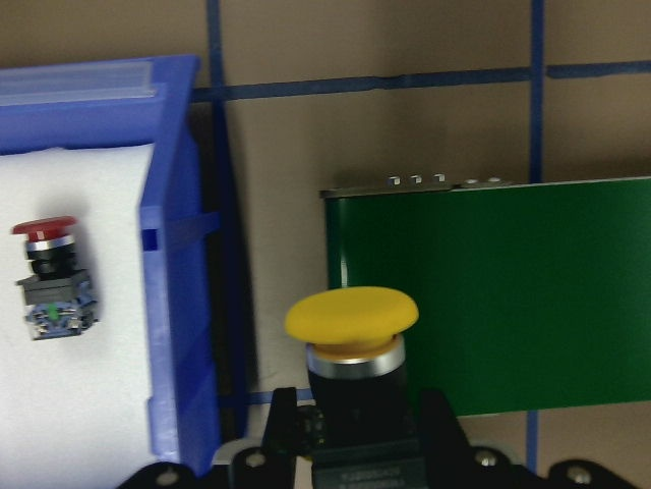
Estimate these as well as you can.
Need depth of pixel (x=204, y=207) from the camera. approximately 35.9 centimeters
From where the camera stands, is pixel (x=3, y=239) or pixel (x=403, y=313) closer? pixel (x=403, y=313)
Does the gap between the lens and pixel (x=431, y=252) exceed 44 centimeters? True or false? false
